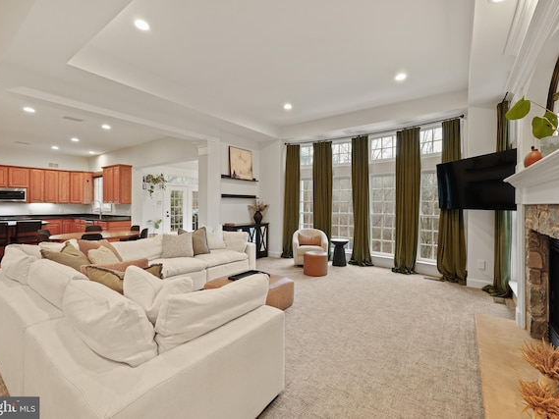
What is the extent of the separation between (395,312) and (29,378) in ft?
10.7

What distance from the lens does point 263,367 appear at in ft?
5.51

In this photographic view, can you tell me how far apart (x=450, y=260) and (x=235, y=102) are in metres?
4.54

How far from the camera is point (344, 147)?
6186 millimetres

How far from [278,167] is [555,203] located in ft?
17.2

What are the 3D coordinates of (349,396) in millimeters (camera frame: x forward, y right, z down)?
(1869, 472, 1266)

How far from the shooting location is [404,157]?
514 centimetres

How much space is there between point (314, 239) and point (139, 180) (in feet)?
17.2

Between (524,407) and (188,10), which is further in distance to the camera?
(188,10)

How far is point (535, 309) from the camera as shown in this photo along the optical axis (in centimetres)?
231

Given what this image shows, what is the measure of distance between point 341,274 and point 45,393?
14.4 ft

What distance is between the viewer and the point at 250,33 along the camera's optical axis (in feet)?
9.68

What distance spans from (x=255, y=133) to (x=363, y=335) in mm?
4591

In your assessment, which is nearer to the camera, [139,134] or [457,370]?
[457,370]

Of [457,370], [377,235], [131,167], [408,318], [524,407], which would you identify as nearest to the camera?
[524,407]

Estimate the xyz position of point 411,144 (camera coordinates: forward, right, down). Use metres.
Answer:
(5.07, 2.43, -1.19)

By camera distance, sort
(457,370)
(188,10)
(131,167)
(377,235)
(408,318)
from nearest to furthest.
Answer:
1. (457,370)
2. (188,10)
3. (408,318)
4. (377,235)
5. (131,167)

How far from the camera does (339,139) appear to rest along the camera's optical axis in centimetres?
612

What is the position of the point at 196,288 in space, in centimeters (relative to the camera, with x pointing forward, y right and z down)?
(401, -117, 112)

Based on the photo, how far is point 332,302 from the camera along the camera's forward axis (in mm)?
3637

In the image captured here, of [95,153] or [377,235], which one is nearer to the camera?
[377,235]

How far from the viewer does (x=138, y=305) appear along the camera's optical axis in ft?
4.57

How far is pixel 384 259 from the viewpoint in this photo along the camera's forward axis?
5599 millimetres
